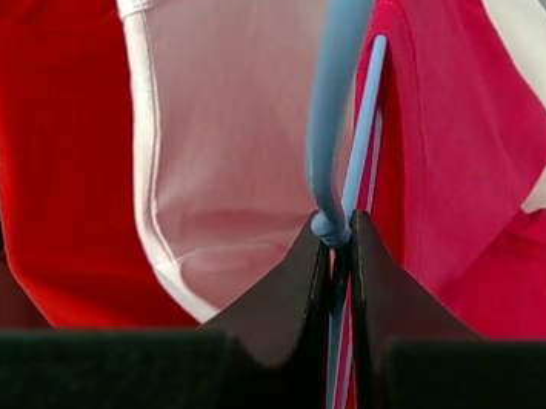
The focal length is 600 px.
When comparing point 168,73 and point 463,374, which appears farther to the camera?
point 168,73

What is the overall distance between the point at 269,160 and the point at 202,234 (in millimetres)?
86

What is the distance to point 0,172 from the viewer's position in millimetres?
301

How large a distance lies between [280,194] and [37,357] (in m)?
0.365

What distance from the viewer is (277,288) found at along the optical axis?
98mm

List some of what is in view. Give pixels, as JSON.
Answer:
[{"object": "pale blue hanger", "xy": [366, 9]}]

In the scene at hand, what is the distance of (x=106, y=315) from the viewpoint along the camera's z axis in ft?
1.165

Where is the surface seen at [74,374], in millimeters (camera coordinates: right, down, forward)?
(-11, 9, 36)

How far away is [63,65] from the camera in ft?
1.092

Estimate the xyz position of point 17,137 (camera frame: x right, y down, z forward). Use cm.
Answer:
(-12.1, -3.3, 30.2)

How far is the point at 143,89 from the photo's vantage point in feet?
0.945

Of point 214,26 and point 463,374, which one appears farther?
point 214,26

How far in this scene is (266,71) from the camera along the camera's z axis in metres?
0.390

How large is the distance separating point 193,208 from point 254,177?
6.5 cm

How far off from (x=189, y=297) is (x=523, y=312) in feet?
1.074

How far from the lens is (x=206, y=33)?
1.066 ft

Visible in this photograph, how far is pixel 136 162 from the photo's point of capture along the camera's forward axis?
292mm
